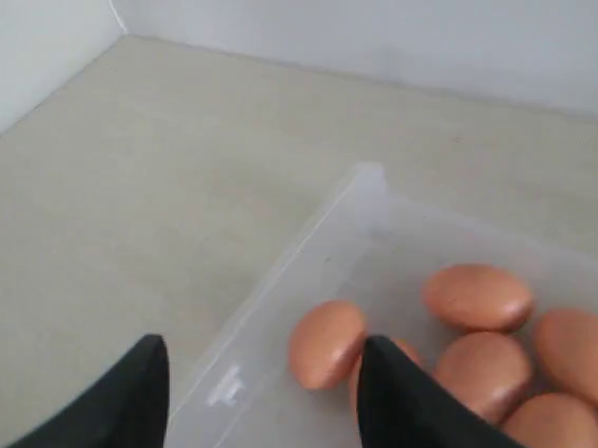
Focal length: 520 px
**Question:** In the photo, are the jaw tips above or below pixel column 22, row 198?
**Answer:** Below

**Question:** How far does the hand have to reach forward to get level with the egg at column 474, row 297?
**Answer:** 0.159 m

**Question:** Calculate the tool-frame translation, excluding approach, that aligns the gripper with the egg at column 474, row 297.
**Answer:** Right 0.117 m and down 0.064 m

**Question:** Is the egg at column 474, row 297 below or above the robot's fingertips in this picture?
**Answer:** Above

